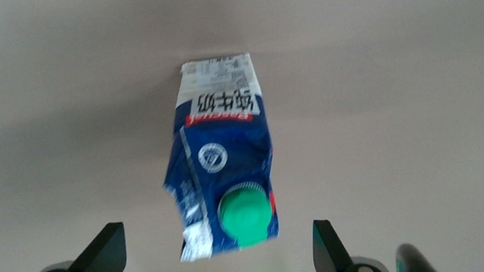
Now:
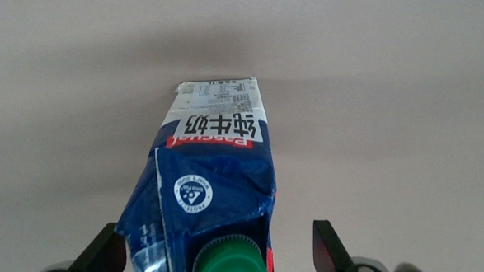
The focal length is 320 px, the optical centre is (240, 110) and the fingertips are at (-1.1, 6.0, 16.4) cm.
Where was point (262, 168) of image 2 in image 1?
[261, 134]
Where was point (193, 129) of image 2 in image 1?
[204, 108]
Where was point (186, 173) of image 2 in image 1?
[206, 143]
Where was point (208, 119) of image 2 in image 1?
[214, 97]
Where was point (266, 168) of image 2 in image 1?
[264, 134]
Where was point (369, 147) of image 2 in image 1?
[355, 102]
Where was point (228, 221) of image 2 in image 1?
[240, 175]
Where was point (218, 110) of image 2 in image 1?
[221, 88]
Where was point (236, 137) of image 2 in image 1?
[238, 112]
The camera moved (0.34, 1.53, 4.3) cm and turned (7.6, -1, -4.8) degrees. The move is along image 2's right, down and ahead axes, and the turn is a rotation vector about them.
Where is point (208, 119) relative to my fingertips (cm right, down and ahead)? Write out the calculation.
Same point in image 1: (214, 97)
Lens distortion: small
Without the rotation = (214, 97) rotated by (-7.6, 1, 4.8) degrees = (219, 138)
Shift in y = 138 − 119 = 19 px
Pixels from centre = 138 − 110 = 28 px
Depth = (focal length × move down − pixels from centre × move ahead) ÷ shift = (320 × 1.53 − 28 × 4.3) ÷ 19 = (489.6 − 120.4) ÷ 19 = 369.2 ÷ 19 = 19.4 cm
Right of the camera = (x − centre x) × depth ÷ focal length = (208 − 240) × 19.4 ÷ 320 = -1.9 cm
Down from the camera = (y − centre y) × depth ÷ focal length = (119 − 110) × 19.4 ÷ 320 = 0.5 cm
From the fingertips = (right, down, depth) − fingertips = (-1.9, 0.5, 19.4) − (-1.1, 6.0, 16.4) = (-0.8, -5.5, 3.0) cm
Between the fingers? no
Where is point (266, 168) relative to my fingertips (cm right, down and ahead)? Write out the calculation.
Same point in image 1: (264, 134)
Lens distortion: small
Without the rotation = (264, 134) rotated by (-7.6, 1, 4.8) degrees = (266, 180)
Shift in y = 180 − 168 = 12 px
Pixels from centre = 180 − 110 = 70 px
Depth = (focal length × move down − pixels from centre × move ahead) ÷ shift = (320 × 1.53 − 70 × 4.3) ÷ 12 = (489.6 − 301) ÷ 12 = 188.6 ÷ 12 = 15.7 cm
Right of the camera = (x − centre x) × depth ÷ focal length = (266 − 240) × 15.7 ÷ 320 = 1.3 cm
Down from the camera = (y − centre y) × depth ÷ focal length = (168 − 110) × 15.7 ÷ 320 = 2.8 cm
From the fingertips = (right, down, depth) − fingertips = (1.3, 2.8, 15.7) − (-1.1, 6.0, 16.4) = (2.4, -3.2, -0.7) cm
Between the fingers? no
